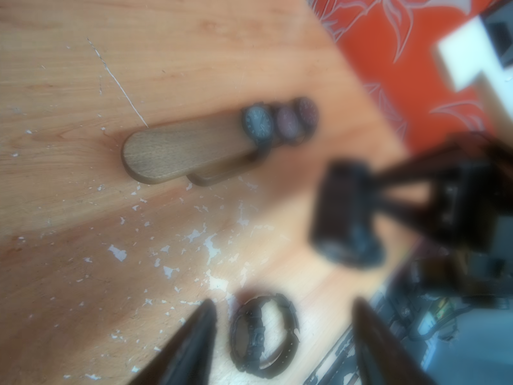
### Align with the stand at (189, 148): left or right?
left

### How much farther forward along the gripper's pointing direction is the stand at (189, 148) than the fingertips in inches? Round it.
6 inches

